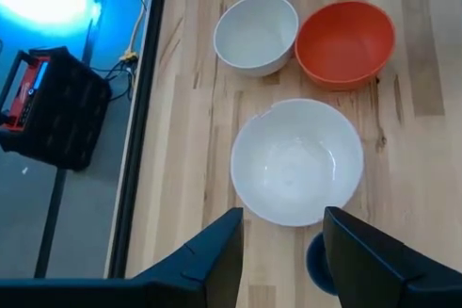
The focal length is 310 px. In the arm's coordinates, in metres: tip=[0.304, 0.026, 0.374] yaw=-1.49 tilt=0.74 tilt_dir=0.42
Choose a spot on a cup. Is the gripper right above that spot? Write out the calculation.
Cup: at (318, 267)
Where the gripper would land: (334, 266)
Gap right in the image ≈ -0.015 m
Gap up in the image ≈ -0.005 m
Image right, in the arm's axes = (cos(yaw), sin(yaw)) = (cos(-1.49), sin(-1.49)) = (0.081, -0.997)
Image up, in the arm's axes = (-sin(yaw), cos(yaw)) = (0.997, 0.081)
Move = gap right × image right + gap up × image up = -0.015 × (0.081, -0.997) + (-0.005) × (0.997, 0.081) = (-0.006, 0.015) m
Target = tip + move = (0.304, 0.026) + (-0.006, 0.015) = (0.298, 0.041) m
Distance to move = √((-0.006)² + 0.015²) = 0.016 m
Lined up (within 0.02 m)? 0.016 < 0.02, so yes
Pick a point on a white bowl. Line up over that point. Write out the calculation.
White bowl: at (297, 161)
Where the gripper would land: (334, 266)
Gap right in the image ≈ -0.041 m
Gap up in the image ≈ 0.158 m
Image right, in the arm's axes = (cos(yaw), sin(yaw)) = (cos(-1.49), sin(-1.49)) = (0.081, -0.997)
Image up, in the arm's axes = (-sin(yaw), cos(yaw)) = (0.997, 0.081)
Move = gap right × image right + gap up × image up = -0.041 × (0.081, -0.997) + 0.158 × (0.997, 0.081) = (0.154, 0.054) m
Target = tip + move = (0.304, 0.026) + (0.154, 0.054) = (0.458, 0.080) m
Distance to move = √(0.154² + 0.054²) = 0.163 m
Lined up before the move (within 0.02 m)? 0.163 ≥ 0.02, so no
